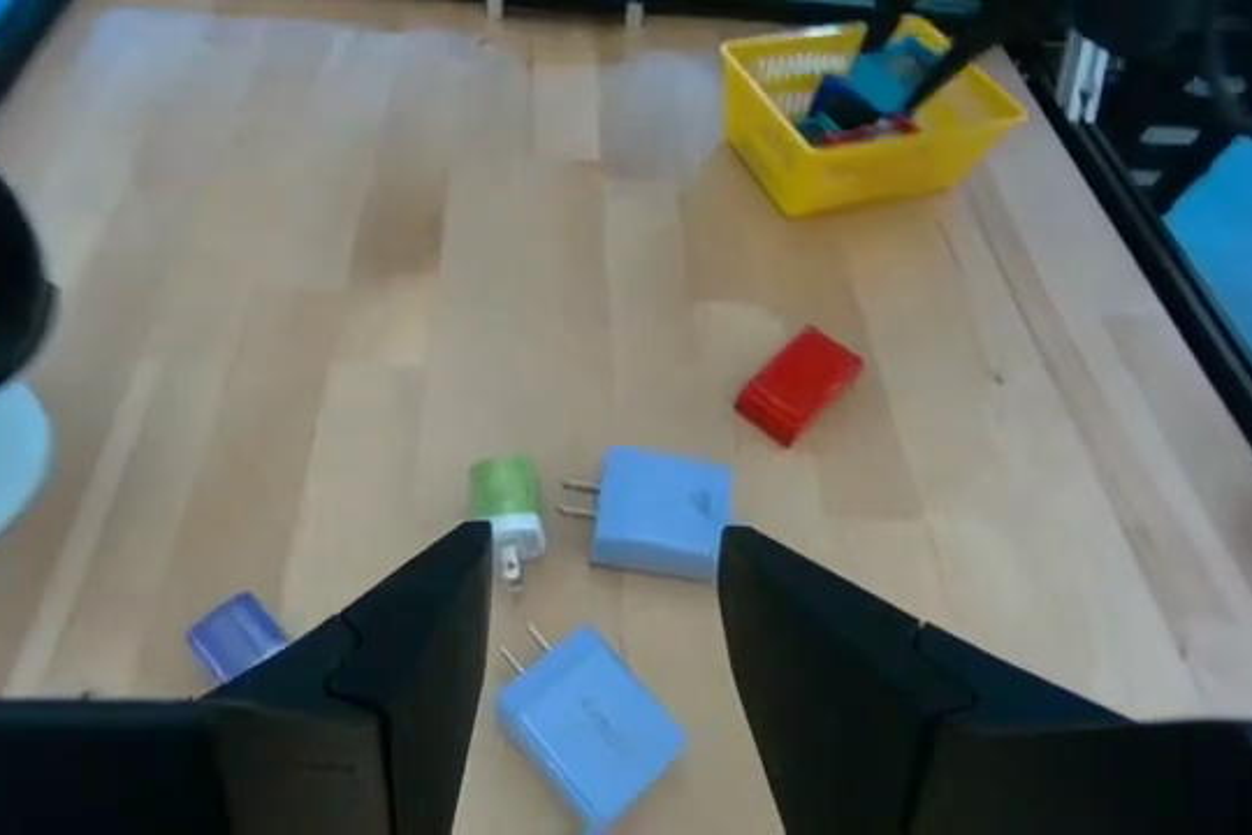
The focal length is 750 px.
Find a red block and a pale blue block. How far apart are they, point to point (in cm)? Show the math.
Red block: at (812, 369), depth ≈ 36.7 cm
Pale blue block: at (585, 720), depth ≈ 25.8 cm
Difference in the image plane ≈ 17.5 cm
Depth difference = 36.7 − 25.8 = 10.9 cm
Straight-line distance = √(difference in the image plane² + depth difference²) = √(17.5² + 10.9²) = 20.6 cm
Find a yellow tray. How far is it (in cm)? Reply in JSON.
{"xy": [893, 165], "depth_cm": 43.1}
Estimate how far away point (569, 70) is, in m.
0.531
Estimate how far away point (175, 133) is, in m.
0.466
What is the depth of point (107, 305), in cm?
38.5
